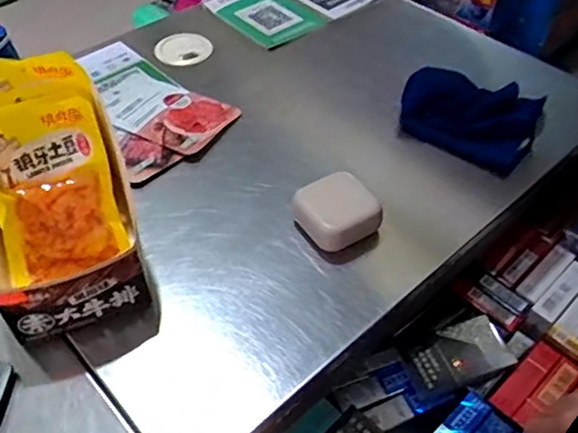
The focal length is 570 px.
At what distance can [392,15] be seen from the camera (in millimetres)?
676

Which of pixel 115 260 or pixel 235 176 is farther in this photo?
pixel 235 176

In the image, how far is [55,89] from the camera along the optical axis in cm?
43.5

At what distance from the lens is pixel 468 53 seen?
0.737m

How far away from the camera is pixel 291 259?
47.8 cm

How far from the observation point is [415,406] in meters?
0.505

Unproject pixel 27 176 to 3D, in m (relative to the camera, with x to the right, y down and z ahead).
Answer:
(-0.192, -0.029, 0.419)

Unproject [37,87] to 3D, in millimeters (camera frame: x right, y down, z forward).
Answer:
(-190, -98, 432)

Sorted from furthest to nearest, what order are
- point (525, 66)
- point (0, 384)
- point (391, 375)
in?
point (525, 66), point (391, 375), point (0, 384)

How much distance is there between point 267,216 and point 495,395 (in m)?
0.260

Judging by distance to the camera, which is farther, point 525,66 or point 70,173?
point 525,66

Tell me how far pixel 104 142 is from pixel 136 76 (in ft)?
0.799

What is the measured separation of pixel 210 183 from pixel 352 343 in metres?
0.206

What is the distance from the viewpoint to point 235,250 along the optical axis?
484mm

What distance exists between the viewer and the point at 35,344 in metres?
0.421

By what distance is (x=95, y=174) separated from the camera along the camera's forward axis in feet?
1.423

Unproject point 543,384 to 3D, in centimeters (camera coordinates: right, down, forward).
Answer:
(23.2, 15.3, 52.1)

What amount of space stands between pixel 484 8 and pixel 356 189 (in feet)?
5.967

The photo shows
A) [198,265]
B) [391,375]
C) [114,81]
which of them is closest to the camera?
[198,265]

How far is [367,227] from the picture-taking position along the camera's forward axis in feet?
1.571

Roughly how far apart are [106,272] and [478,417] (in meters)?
0.338

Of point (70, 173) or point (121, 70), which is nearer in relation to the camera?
point (70, 173)

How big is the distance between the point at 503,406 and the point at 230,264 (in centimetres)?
27.3
